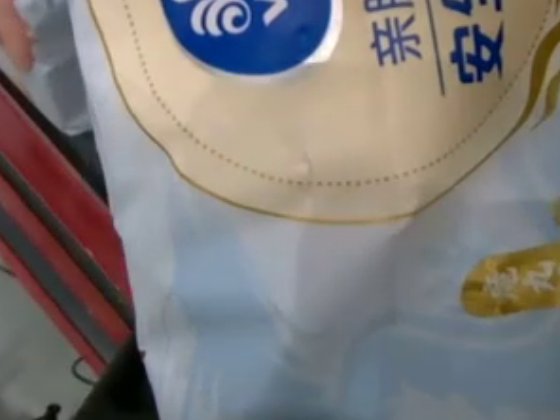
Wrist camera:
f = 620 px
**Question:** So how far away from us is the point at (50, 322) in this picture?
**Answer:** about 1.25m

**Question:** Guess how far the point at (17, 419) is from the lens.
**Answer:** about 1.19m

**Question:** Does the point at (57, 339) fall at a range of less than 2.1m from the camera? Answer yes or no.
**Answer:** yes

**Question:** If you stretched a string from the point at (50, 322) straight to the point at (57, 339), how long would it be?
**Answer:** about 0.04m

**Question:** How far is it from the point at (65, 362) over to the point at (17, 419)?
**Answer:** about 0.13m

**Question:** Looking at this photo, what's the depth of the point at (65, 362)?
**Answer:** about 1.22m

